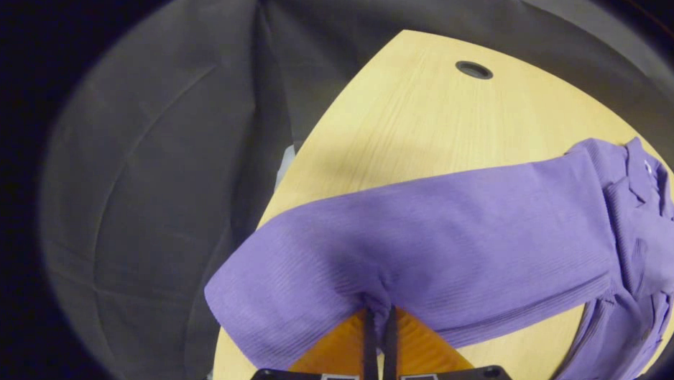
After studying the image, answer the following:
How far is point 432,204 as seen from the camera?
5.83 inches

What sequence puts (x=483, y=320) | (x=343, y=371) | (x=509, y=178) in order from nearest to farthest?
(x=343, y=371) → (x=483, y=320) → (x=509, y=178)

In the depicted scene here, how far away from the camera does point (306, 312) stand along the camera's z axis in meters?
0.12

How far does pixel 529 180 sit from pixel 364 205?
14.7 centimetres

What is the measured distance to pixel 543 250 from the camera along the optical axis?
4.60 inches

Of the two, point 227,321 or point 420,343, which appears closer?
point 420,343

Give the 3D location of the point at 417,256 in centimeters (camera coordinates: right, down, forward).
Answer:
(5.2, 4.9, 13.6)

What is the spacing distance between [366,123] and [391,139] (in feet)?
0.10

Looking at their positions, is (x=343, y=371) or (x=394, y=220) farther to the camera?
(x=394, y=220)

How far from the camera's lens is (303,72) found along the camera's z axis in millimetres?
590

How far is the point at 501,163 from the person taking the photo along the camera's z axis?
163 millimetres

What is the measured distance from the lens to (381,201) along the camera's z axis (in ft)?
0.51

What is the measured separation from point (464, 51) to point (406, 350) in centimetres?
40.9

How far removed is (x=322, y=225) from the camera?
149 mm

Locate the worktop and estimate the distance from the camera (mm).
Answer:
(423,117), 194 mm

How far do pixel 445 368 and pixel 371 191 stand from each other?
131mm

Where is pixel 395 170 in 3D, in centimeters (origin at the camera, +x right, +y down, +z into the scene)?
(4.5, -1.7, 17.2)

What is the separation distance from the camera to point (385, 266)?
135 millimetres
